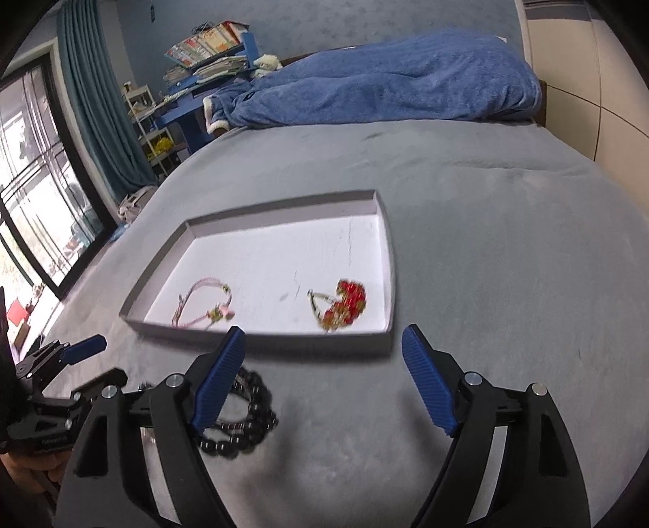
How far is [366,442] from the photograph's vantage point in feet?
0.431

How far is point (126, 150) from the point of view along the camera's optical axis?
141.9 cm

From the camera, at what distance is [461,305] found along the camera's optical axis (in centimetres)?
18.9

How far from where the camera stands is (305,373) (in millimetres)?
179

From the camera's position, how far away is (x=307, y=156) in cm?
53.4

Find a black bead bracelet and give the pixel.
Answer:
(243, 423)

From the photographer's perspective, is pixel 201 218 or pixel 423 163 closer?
pixel 201 218

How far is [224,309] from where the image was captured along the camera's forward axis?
0.764ft

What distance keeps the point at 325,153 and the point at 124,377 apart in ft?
1.795

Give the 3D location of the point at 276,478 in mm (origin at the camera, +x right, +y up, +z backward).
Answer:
(-30, -142, -120)

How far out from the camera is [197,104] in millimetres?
1167

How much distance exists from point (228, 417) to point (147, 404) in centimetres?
12.1

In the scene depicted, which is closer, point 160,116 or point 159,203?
point 159,203

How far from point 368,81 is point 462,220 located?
0.772 metres

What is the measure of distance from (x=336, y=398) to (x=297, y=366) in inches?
1.62

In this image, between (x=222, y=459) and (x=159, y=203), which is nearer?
(x=222, y=459)

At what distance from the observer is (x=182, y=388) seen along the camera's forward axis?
0.067m

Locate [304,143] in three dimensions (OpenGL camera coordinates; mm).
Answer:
(-45, 332, -620)
